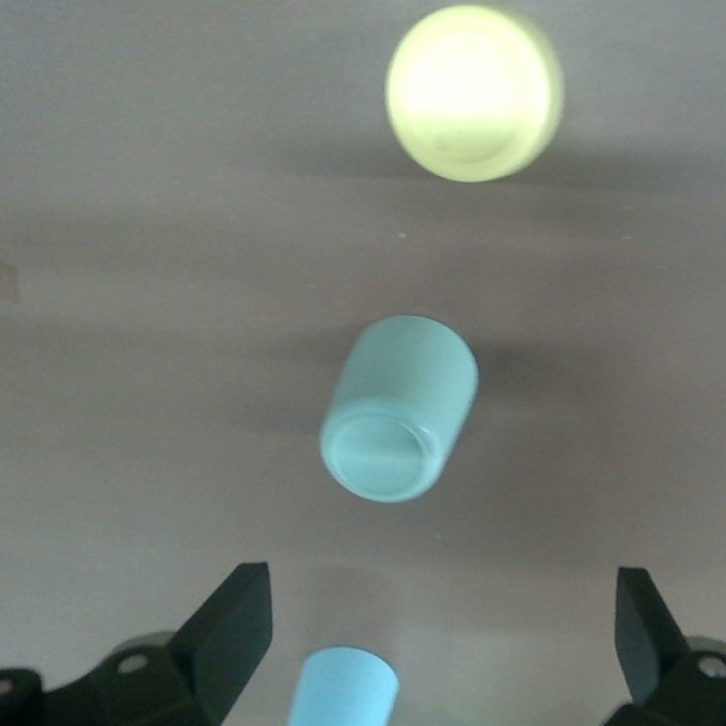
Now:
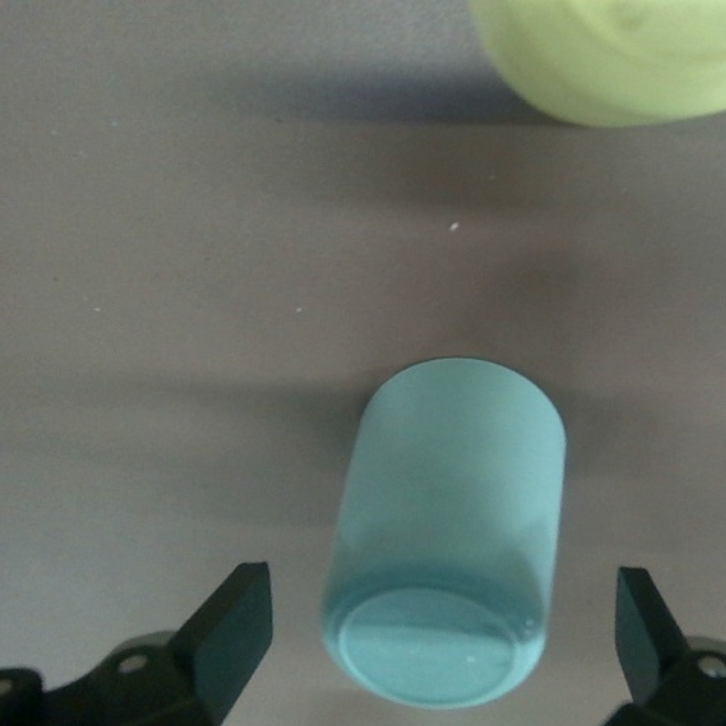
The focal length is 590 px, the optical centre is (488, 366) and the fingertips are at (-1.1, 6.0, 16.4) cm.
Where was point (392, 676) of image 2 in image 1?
[361, 476]
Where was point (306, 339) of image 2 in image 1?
[313, 303]
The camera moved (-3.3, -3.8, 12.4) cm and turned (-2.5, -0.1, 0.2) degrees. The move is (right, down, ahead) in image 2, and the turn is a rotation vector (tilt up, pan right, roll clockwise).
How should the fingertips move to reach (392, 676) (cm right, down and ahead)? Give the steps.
In image 1: (361, 476)
Lens distortion: small
Without the rotation = (361, 476) rotated by (2.5, 0.1, -0.2) degrees = (363, 450)
Shift in y = 450 - 676 = -226 px
Pixels from centre = 450 - 366 = 84 px
Depth = (focal length · move down - pixels from centre · move ahead) / shift = (590 · (-3.8) - 84 · 12.4) / (-226) = (-2242 - 1041.6) / (-226) = -3283.6 / (-226) = 14.5 cm
Right of the camera = (x - centre x) · depth / focal length = (392 - 488) · 14.5 / 590 = -2.4 cm
Down from the camera = (y - centre y) · depth / focal length = (676 - 366) · 14.5 / 590 = 7.6 cm
From the fingertips = (right, down, depth) - fingertips = (-2.4, 7.6, 14.5) - (-1.1, 6.0, 16.4) = (-1.3, 1.6, -1.9) cm
Between the fingers? maybe
